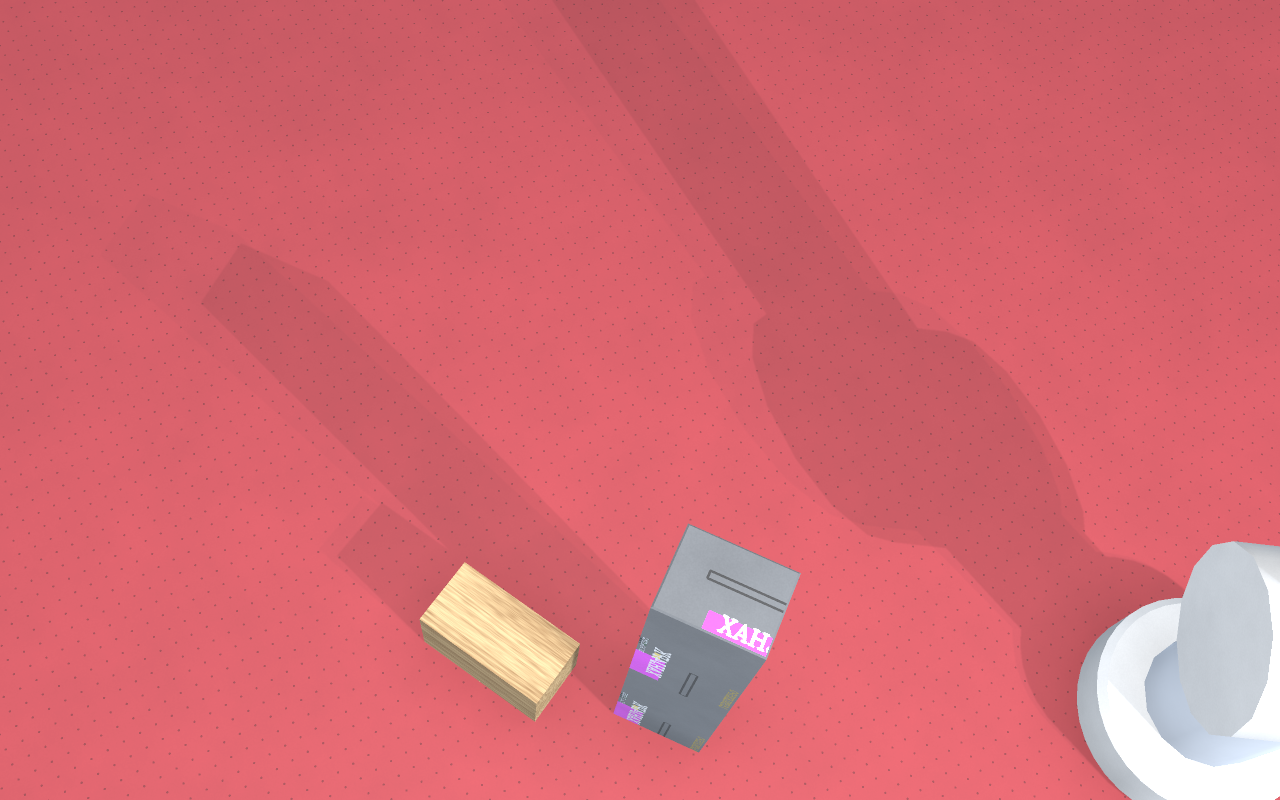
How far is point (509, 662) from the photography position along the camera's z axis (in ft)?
2.163

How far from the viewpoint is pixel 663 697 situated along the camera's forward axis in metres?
0.625

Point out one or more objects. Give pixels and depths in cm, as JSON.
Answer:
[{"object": "block", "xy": [499, 641], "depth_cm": 66.3}]

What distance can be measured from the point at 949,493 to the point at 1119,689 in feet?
0.462

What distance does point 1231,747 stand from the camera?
2.114 feet

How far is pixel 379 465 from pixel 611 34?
1.100 ft

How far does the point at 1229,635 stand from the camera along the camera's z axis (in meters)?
0.584

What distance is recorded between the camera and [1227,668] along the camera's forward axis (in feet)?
1.911

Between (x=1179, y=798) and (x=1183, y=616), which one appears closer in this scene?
(x=1183, y=616)

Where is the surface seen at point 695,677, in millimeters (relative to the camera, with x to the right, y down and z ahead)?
(24, 119, 573)

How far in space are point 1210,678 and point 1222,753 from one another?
0.273 ft

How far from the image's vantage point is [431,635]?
0.679m

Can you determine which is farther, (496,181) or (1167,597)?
(496,181)

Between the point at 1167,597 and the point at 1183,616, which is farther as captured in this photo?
the point at 1167,597

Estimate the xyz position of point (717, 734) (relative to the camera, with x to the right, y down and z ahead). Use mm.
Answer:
(40, 174, 697)

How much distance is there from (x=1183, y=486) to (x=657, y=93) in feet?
1.324

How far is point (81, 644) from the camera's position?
688 millimetres

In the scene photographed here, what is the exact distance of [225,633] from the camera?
2.285 feet
